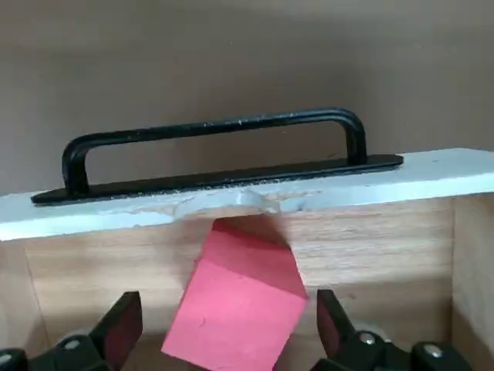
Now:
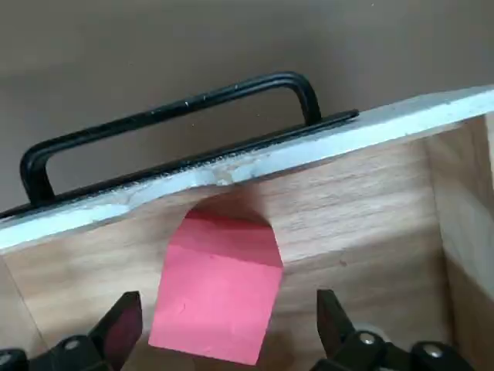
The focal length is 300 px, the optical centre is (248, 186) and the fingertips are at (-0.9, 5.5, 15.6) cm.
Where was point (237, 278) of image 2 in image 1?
[262, 303]
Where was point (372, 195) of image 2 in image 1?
[393, 235]
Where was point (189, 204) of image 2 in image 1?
[219, 217]
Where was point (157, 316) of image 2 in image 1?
[174, 326]
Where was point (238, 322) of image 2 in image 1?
[255, 343]
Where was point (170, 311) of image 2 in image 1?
[189, 323]
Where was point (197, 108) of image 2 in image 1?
[249, 128]
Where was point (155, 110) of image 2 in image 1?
[208, 123]
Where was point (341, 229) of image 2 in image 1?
[356, 263]
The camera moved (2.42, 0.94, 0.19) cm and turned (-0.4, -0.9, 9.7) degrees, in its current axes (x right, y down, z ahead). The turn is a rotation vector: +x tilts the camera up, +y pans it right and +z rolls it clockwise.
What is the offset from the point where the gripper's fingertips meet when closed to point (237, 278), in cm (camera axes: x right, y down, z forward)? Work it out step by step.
Match in image 1: (262, 303)
Lens distortion: small
With the camera's turn undone = (262, 303) rotated by (0.4, 0.9, -9.7) degrees = (286, 296)
Shift in x = 286 - 237 = 49 px
Pixels from centre = 286 - 248 = 38 px
Depth = (focal length * move right - pixels from centre * move ahead) / shift = (300 * 2.42 - 38 * 0.19) / 49 = (726 - 7.22) / 49 = 718.78 / 49 = 14.7 cm
Right of the camera = (x - centre x) * depth / focal length = (237 - 248) * 14.7 / 300 = -0.5 cm
Down from the camera = (y - centre y) * depth / focal length = (278 - 186) * 14.7 / 300 = 4.5 cm
Offset = (right, down, depth) - fingertips = (-0.5, 4.5, 14.7) - (-0.9, 5.5, 15.6) = (0.4, -1.0, -0.9) cm
Between the fingers? maybe
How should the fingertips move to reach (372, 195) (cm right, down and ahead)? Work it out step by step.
Match in image 1: (393, 235)
Lens distortion: small
With the camera's turn undone = (393, 235) rotated by (0.4, 0.9, -9.7) degrees = (405, 208)
Shift in x = 405 - 372 = 33 px
Pixels from centre = 405 - 248 = 157 px
Depth = (focal length * move right - pixels from centre * move ahead) / shift = (300 * 2.42 - 157 * 0.19) / 33 = (726 - 29.83) / 33 = 696.17 / 33 = 21.1 cm
Right of the camera = (x - centre x) * depth / focal length = (372 - 248) * 21.1 / 300 = 8.7 cm
Down from the camera = (y - centre y) * depth / focal length = (195 - 186) * 21.1 / 300 = 0.6 cm
Offset = (right, down, depth) - fingertips = (8.7, 0.6, 21.1) - (-0.9, 5.5, 15.6) = (9.6, -4.9, 5.5) cm
Between the fingers? no
